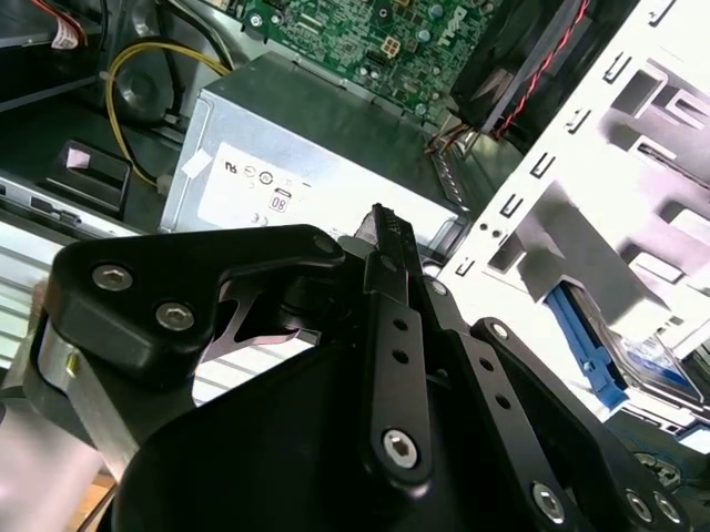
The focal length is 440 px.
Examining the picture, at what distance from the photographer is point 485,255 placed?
0.21 meters

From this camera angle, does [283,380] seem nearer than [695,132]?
Yes

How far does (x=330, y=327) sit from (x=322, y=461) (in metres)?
0.05

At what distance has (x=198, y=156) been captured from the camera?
0.675 feet

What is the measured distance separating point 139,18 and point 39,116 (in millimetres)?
97

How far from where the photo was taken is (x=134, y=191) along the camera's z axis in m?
0.26

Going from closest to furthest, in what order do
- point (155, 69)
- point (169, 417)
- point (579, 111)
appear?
point (169, 417) → point (579, 111) → point (155, 69)

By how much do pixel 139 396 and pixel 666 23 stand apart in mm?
203

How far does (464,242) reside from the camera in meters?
0.21

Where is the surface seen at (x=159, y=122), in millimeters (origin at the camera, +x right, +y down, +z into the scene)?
(-154, -112, 345)

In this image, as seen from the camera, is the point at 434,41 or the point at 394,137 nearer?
the point at 394,137

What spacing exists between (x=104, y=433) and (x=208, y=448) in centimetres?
2.3

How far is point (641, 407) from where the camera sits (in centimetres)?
29.0

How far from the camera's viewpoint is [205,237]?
0.316 ft

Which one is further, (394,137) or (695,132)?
(695,132)

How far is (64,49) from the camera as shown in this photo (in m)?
0.27

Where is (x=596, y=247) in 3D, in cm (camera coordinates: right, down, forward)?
(17.8, -1.2, 32.0)

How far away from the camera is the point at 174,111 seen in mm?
342

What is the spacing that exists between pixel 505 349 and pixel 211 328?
0.235 feet

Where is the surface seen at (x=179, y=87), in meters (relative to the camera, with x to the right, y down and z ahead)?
(-0.133, -0.135, 0.333)

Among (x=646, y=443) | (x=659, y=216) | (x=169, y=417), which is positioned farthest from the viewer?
(x=646, y=443)

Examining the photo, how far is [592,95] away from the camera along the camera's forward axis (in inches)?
6.75
